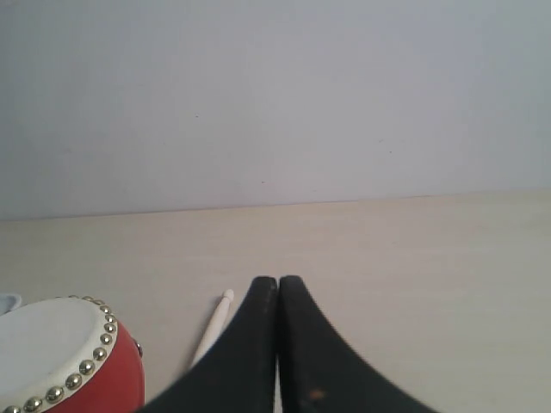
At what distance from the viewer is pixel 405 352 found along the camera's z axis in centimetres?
38.3

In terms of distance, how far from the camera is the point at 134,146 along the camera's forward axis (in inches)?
26.27

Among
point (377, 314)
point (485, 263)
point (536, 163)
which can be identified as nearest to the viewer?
point (377, 314)

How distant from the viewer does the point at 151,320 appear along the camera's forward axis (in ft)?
1.513

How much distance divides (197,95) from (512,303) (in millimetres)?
472

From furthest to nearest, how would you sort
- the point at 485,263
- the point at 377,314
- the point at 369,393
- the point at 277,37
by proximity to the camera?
the point at 277,37
the point at 485,263
the point at 377,314
the point at 369,393

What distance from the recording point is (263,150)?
2.145ft

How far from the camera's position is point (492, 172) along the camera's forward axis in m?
0.645

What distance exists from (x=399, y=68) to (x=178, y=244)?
1.293 ft

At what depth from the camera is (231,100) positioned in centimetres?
62.1

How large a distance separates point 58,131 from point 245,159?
0.293 m

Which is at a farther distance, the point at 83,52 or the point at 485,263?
the point at 83,52

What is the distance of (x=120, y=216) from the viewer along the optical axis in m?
0.724

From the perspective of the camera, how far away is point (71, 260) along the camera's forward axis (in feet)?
1.973

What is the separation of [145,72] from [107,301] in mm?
319

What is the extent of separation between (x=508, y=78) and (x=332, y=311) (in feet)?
1.319

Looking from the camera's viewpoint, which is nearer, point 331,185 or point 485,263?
point 485,263

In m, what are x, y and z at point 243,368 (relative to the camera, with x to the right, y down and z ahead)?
(-0.005, 0.030, 0.072)

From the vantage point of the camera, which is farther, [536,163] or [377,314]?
[536,163]

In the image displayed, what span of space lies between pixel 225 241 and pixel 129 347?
294 millimetres

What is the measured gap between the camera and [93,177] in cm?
69.9

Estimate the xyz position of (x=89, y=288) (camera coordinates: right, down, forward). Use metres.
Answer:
(-0.229, 0.121, 0.531)

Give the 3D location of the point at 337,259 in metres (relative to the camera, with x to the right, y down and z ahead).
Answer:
(0.078, 0.086, 0.530)
